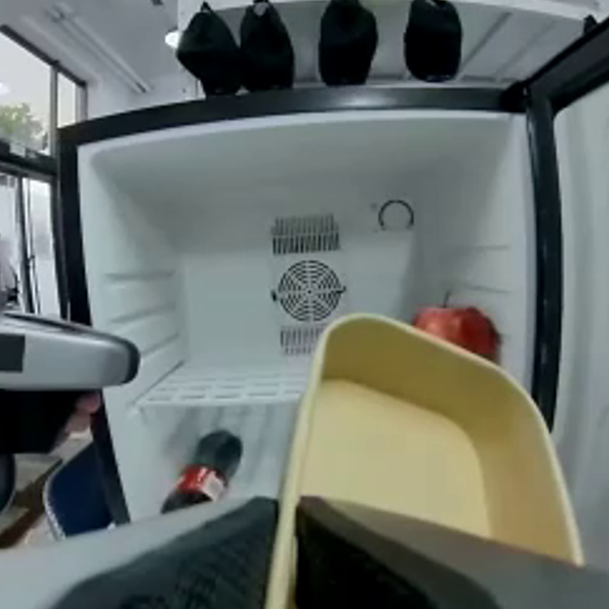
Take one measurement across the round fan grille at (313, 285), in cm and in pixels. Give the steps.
Actual span ≈ 8.4 cm
Edge pixels: (287, 312), (331, 268)
Span in pixels = √((331 - 287)² + (312 - 268)²) = 62 px
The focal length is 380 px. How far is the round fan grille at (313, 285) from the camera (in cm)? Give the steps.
Depth = focal length × actual span / span in pixels = 380 × 8.4 / 62 = 51.5 cm
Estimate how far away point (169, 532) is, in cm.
7.8
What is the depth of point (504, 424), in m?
0.16
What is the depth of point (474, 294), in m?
0.37
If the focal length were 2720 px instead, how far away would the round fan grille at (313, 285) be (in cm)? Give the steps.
Depth = focal length × actual span / span in pixels = 2720 × 8.4 / 62 = 368.5 cm
